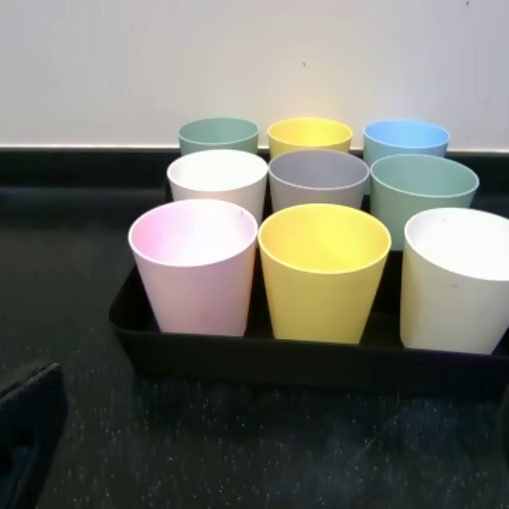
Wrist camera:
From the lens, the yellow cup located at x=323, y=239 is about 311 millimeters away.
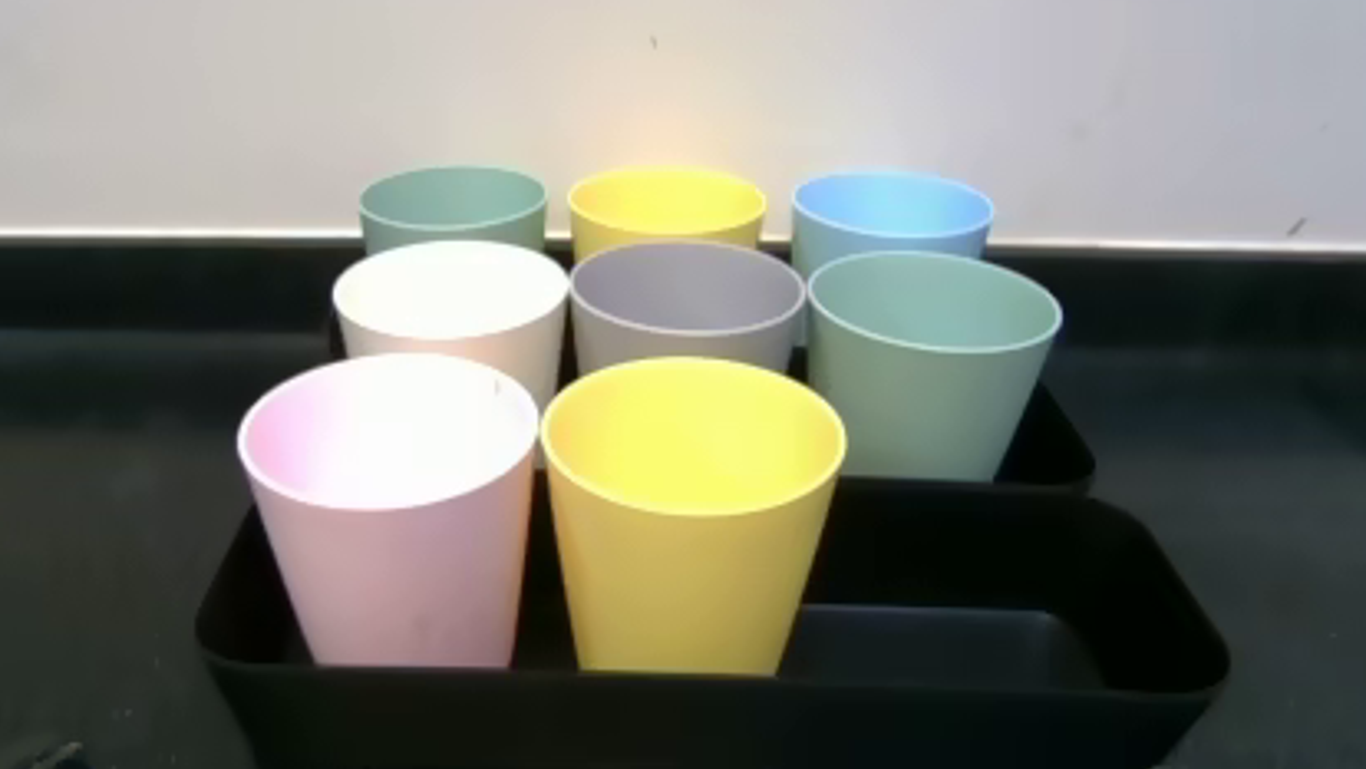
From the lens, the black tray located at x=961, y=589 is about 343 millimeters away.
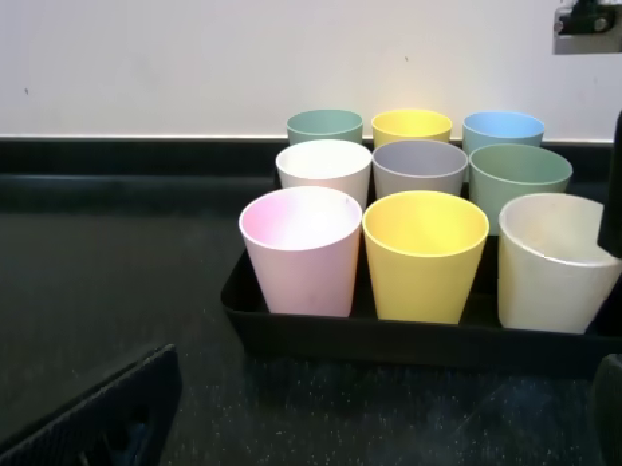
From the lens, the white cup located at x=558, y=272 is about 247 millimeters away.
